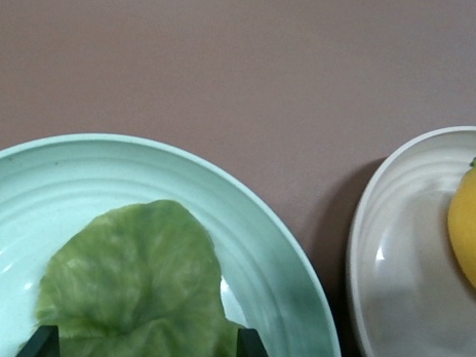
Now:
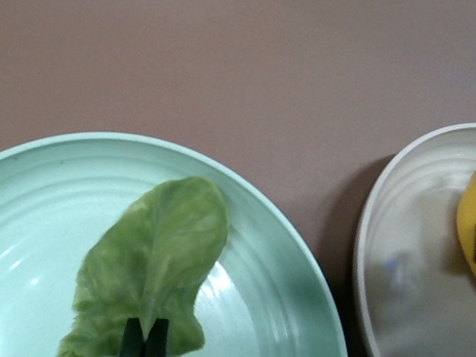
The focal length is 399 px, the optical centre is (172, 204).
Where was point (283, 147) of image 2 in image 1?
[277, 149]
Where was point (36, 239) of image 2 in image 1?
[30, 240]
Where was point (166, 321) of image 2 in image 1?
moved
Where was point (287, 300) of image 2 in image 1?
[281, 300]
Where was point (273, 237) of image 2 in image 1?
[267, 238]
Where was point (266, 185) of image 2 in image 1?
[260, 187]
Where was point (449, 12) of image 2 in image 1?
[439, 18]
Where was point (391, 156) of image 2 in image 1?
[382, 159]
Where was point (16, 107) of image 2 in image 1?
[12, 108]
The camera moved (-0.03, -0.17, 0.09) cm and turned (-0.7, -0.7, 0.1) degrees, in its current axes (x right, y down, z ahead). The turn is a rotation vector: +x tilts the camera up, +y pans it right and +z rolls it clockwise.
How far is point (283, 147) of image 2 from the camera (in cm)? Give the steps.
In image 1: (277, 149)
Lens distortion: small
With the camera's turn undone = (277, 149) rotated by (0.7, 0.7, -0.1) degrees = (282, 144)
Parallax in y = 144 - 147 = -3 px, too small to triangulate
Depth ≈ 22.6 cm
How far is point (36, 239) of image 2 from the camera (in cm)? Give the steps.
In image 1: (30, 240)
Lens distortion: small
With the camera's turn undone = (30, 240) rotated by (0.7, 0.7, -0.1) degrees = (36, 235)
Parallax in y = 235 - 239 = -4 px, too small to triangulate
Depth ≈ 17.9 cm
